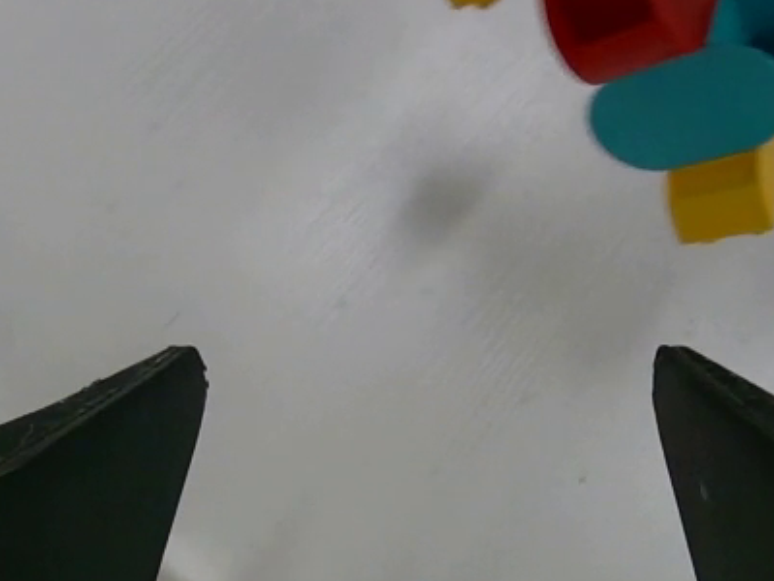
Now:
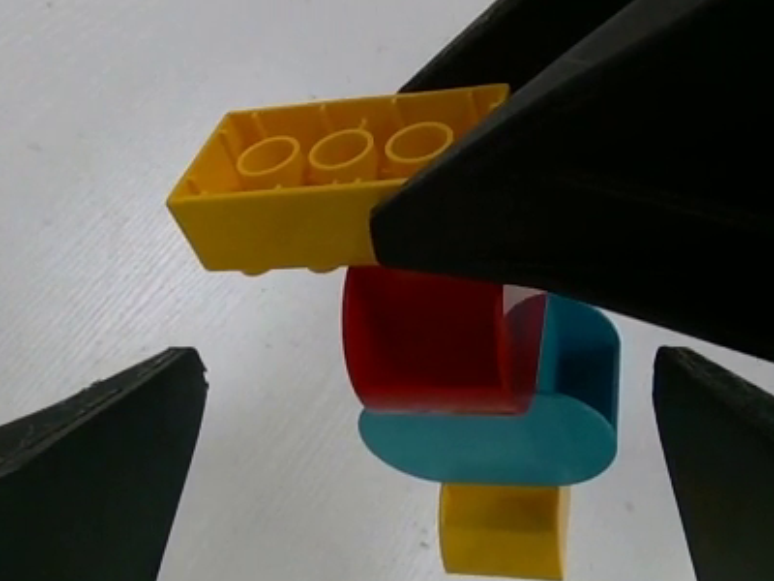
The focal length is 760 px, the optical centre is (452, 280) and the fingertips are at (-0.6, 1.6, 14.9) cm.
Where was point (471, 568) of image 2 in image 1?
[700, 235]
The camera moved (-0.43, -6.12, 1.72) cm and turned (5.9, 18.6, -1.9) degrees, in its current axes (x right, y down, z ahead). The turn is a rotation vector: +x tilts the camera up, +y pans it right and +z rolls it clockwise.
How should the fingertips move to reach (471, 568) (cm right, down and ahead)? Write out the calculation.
Match in image 1: (700, 235)
Lens distortion: small
Without the rotation = (700, 235) rotated by (-5.9, -18.6, 1.9) degrees = (445, 318)
Disparity in y = 318 - 568 = -250 px
Pixels from centre = 318 - 280 = 38 px
Depth = (focal length * move down - pixels from centre * move ahead) / disparity = (760 * (-6.12) - 38 * 1.72) / (-250) = (-4651.2 - 65.36) / (-250) = -4716.56 / (-250) = 18.9 cm
Right of the camera = (x - centre x) * depth / focal length = (471 - 452) * 18.9 / 760 = 0.5 cm
Down from the camera = (y - centre y) * depth / focal length = (568 - 280) * 18.9 / 760 = 7.2 cm
Offset = (right, down, depth) - fingertips = (0.5, 7.2, 18.9) - (-0.6, 1.6, 14.9) = (1.1, 5.6, 4.0) cm
Between the fingers? no
